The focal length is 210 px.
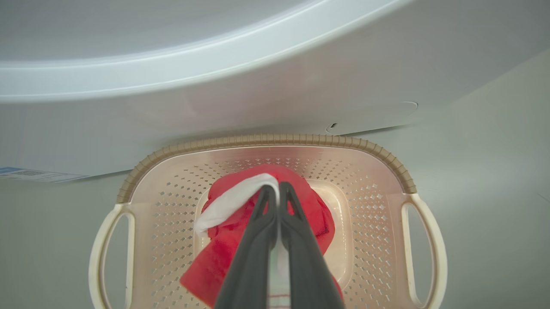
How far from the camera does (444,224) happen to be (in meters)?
0.365

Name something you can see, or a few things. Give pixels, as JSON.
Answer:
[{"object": "basket", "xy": [266, 141]}, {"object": "jersey", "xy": [224, 253]}]
